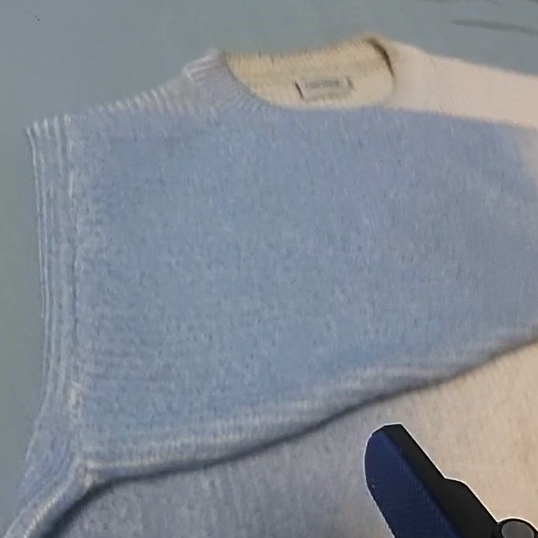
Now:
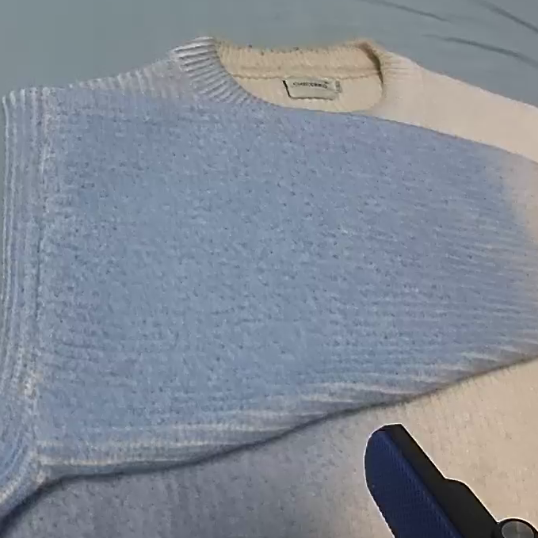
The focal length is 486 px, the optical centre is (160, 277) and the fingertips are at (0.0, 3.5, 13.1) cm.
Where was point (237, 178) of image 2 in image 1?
[258, 183]
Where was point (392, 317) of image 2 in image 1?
[420, 301]
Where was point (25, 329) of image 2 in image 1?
[66, 343]
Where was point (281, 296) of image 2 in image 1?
[310, 292]
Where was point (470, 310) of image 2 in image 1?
[498, 287]
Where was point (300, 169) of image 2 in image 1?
[319, 168]
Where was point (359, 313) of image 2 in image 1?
[387, 300]
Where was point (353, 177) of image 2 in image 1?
[372, 169]
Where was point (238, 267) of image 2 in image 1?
[265, 268]
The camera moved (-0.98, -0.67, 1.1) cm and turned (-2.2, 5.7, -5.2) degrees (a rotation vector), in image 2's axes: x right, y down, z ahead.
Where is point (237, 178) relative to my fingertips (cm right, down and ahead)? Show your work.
Match in image 1: (258, 183)
Lens distortion: small
Without the rotation = (258, 183) rotated by (2.2, -5.7, 5.2) degrees = (218, 172)
Shift in x = 218 - 237 = -19 px
Pixels from centre = 218 - 160 = 58 px
Depth = (focal length · move right - pixels from centre · move ahead) / shift = (486 · (-0.98) - 58 · 1.1) / (-19) = (-476.28 - 63.8) / (-19) = -540.08 / (-19) = 28.4 cm
Right of the camera ≈ 4.6 cm
Down from the camera ≈ -5.9 cm
From the fingertips = (right, down, depth) - fingertips = (4.6, -5.9, 28.4) - (0.0, 3.5, 13.1) = (4.6, -9.4, 15.3) cm
Would the fingertips close on that exact spot? no
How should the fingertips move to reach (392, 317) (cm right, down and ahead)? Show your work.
Match in image 1: (420, 301)
Lens distortion: too large to triangulate
Estimated depth ≈ 24.2 cm
Right of the camera ≈ 12.6 cm
Down from the camera ≈ 2.2 cm
From the fingertips = (right, down, depth) - fingertips = (12.6, 2.2, 24.2) - (0.0, 3.5, 13.1) = (12.6, -1.3, 11.1) cm
Would the fingertips close on that exact spot? no
